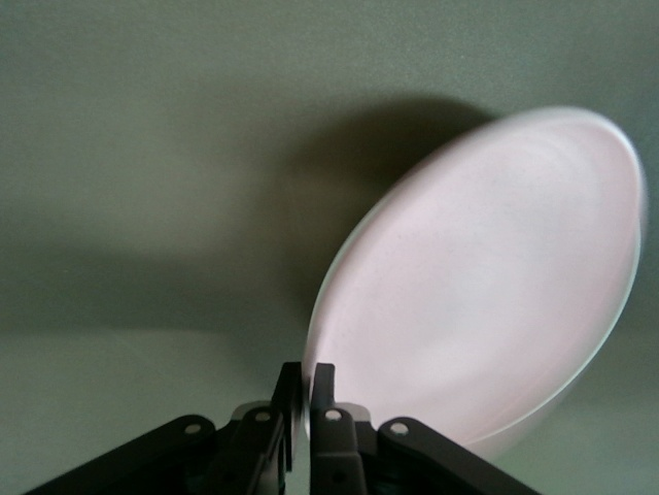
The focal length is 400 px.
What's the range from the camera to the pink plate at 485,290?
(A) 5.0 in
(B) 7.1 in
(B)
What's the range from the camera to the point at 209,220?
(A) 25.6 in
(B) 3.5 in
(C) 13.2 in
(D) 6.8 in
(D)
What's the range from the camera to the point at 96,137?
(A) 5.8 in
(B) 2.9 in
(A)
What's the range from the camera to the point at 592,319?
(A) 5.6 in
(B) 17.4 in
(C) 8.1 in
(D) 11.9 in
(C)
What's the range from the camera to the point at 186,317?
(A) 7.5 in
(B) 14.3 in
(A)
